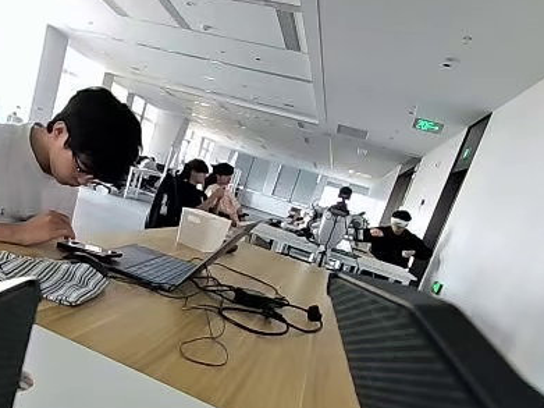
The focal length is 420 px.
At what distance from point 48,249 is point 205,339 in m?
0.424

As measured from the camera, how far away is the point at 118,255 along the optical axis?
86.9cm

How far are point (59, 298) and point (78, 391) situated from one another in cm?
23.9

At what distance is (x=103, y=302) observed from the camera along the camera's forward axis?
654mm

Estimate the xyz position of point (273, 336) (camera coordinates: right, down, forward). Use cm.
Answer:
(0.2, 23.8, 75.1)

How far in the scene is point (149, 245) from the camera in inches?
42.96

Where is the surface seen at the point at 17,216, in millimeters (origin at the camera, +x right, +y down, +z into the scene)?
(-559, 25, 857)

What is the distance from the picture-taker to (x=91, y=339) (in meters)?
0.528

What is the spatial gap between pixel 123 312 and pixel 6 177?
0.444 metres

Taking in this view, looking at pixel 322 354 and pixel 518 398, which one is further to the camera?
pixel 322 354

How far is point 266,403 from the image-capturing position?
529mm

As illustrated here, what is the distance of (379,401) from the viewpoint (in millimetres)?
80

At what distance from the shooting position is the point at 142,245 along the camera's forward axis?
100.0 cm

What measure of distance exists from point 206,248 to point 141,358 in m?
0.702

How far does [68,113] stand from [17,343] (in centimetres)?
93.4

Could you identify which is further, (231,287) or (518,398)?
(231,287)

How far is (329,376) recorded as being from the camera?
664 mm

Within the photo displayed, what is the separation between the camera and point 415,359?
71mm

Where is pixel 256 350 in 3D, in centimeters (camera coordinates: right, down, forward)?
(-2.4, 23.6, 66.8)
